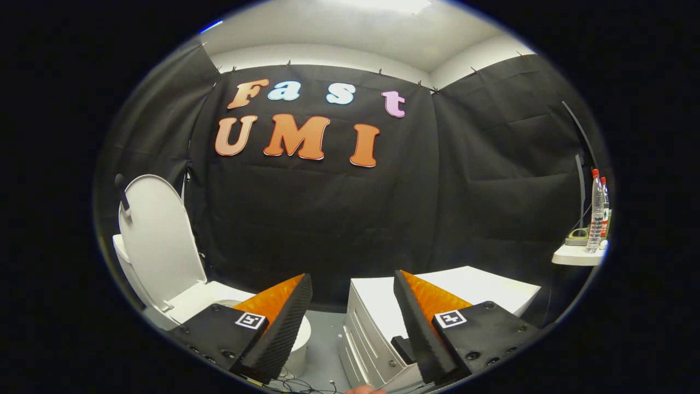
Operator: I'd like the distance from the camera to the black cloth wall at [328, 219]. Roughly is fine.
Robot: 1.06 meters
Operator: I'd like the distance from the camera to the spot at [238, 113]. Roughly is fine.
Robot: 0.94 meters
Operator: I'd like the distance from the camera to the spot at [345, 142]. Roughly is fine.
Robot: 1.06 meters
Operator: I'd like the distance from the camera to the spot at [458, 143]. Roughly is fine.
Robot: 0.99 meters
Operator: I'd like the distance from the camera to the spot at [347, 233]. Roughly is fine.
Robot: 1.08 meters
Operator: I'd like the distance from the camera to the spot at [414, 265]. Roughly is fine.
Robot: 1.14 meters
